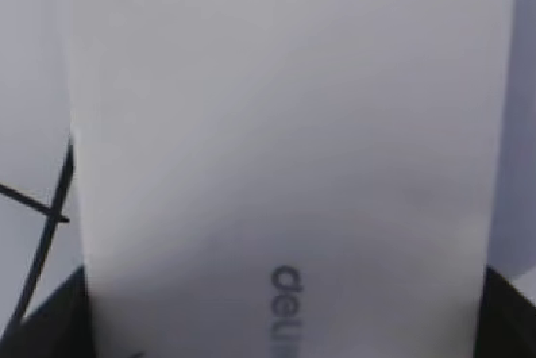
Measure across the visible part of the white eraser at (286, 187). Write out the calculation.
True size ≈ 6.0 cm
Edge pixels: (77, 187), (494, 187)
Size in the image = 494 - 77 = 417 px
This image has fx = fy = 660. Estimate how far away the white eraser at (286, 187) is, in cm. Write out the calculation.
Distance from the camera = focal length * true size / size in the image = 660 * 6.0 / 417 = 9.5 cm
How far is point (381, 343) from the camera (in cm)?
10.4
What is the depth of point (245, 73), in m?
0.09
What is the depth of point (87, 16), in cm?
8.9
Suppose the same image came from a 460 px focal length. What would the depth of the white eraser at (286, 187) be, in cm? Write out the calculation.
Distance from the camera = focal length * true size / size in the image = 460 * 6.0 / 417 = 6.6 cm
